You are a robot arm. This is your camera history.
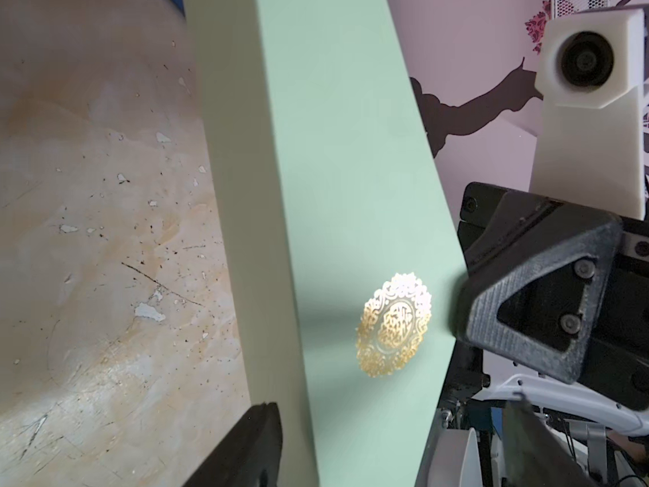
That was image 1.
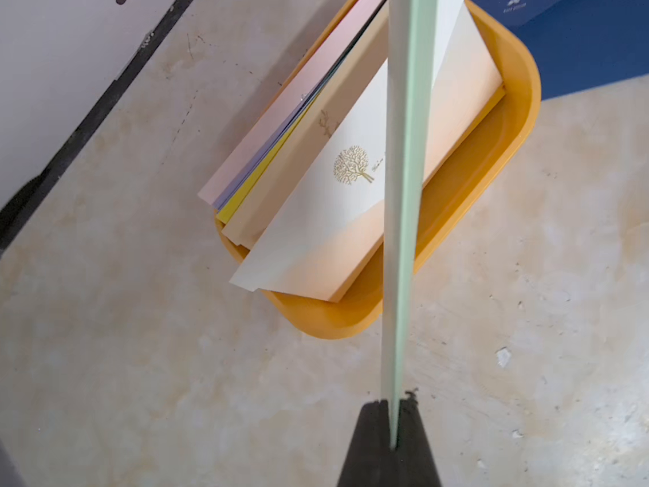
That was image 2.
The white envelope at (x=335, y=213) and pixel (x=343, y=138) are 5.2 cm apart.
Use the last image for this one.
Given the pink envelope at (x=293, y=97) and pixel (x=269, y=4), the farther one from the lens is pixel (x=269, y=4).
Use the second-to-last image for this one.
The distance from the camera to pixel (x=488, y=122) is 64.7 cm.
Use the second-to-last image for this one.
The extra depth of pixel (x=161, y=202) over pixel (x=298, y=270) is 18.3 cm.
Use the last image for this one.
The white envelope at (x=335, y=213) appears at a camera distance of 27.0 cm.
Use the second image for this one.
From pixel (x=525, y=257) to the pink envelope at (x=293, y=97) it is 21.5 cm.
